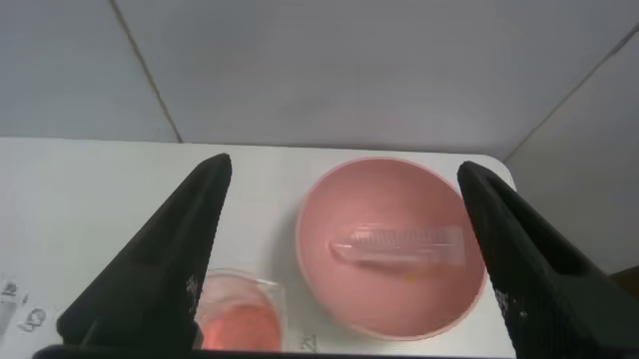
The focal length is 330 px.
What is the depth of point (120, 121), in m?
0.340
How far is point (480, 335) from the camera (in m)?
0.284
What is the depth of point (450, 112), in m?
0.332
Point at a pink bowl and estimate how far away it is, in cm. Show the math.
Location: (397, 305)
Endpoints: (355, 161), (418, 338)
Apparent size = √((418 − 355)² + (338 − 161)²) = 188 px
Physical size ≈ 14.6 cm
Depth = focal length × physical size / apparent size = 330 × 14.6 / 188 = 25.6 cm
